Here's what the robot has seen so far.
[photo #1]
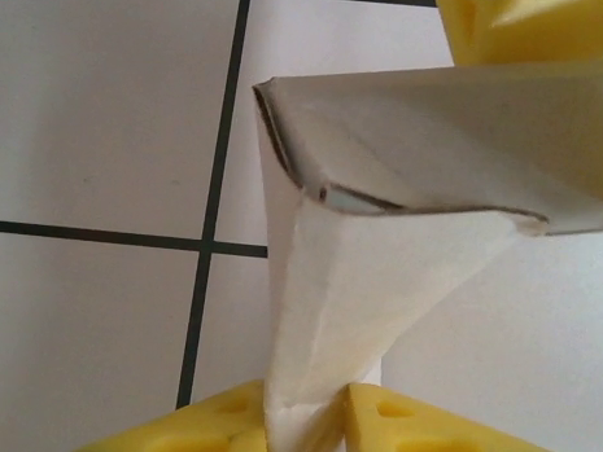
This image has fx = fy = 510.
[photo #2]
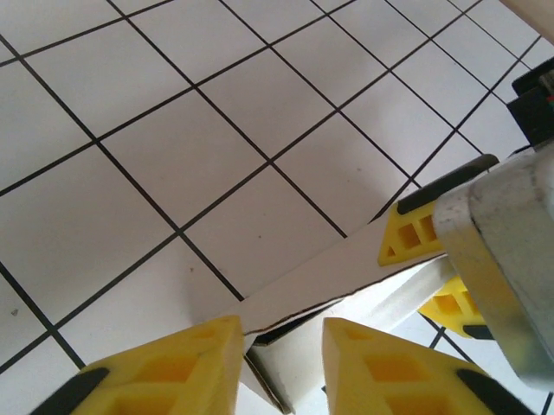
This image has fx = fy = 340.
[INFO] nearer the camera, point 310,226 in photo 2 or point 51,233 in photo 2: Point 51,233 in photo 2.
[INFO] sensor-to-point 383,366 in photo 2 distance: 0.070 metres.
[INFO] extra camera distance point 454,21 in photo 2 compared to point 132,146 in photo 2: 0.191 metres.
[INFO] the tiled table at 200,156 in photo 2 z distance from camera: 0.286 metres.
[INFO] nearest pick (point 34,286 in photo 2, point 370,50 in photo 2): Point 34,286 in photo 2.
